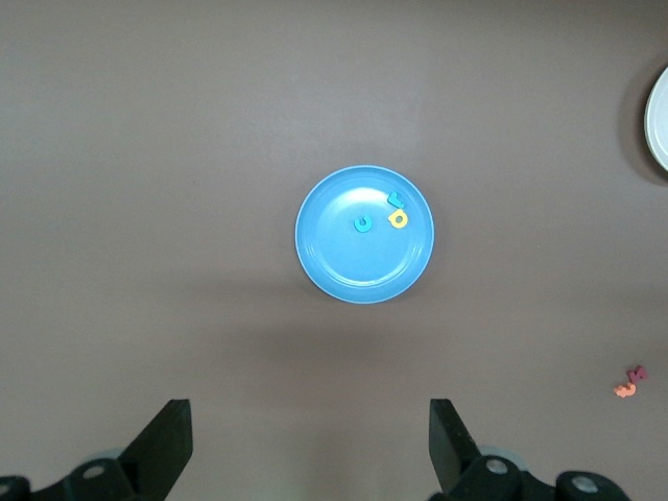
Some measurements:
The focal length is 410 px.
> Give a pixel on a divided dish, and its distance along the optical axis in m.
no divided dish visible
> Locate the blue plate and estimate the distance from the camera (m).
column 355, row 269, 0.60 metres
